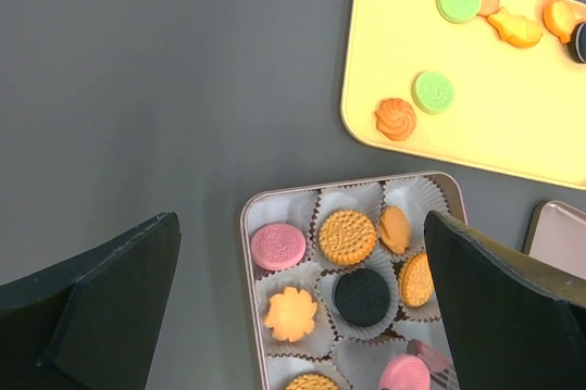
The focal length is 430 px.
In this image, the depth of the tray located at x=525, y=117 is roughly 17.8 inches.
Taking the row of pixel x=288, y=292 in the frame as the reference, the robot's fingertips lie above it.
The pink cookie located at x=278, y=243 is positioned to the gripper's left.
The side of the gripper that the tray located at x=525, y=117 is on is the right.
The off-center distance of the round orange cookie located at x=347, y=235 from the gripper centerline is 1.5 inches right.
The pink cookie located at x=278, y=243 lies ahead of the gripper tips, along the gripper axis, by 3.6 inches.
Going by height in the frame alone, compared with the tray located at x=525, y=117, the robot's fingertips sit lower.
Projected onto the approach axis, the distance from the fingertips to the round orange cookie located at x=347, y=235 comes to 4.1 inches.
